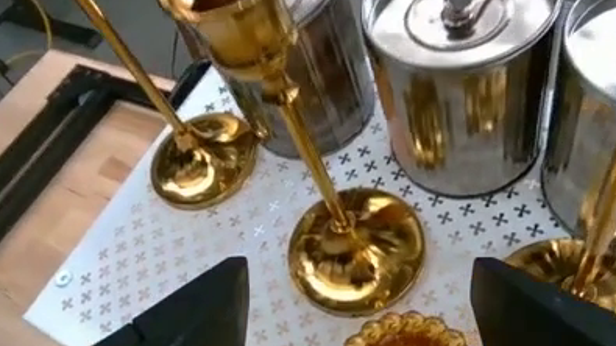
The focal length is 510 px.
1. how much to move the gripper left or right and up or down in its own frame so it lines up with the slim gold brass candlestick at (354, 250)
right by 0.2 inches, down by 2.0 inches
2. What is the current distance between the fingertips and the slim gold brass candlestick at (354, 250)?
4.7 inches
